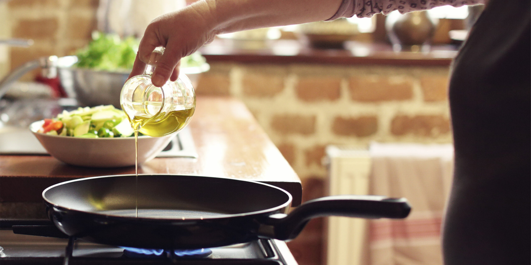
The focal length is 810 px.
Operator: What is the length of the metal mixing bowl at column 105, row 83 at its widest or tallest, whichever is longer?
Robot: 30 centimeters
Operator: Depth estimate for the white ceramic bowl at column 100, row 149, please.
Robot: 118 centimeters
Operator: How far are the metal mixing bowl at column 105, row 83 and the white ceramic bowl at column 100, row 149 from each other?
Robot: 45 centimeters
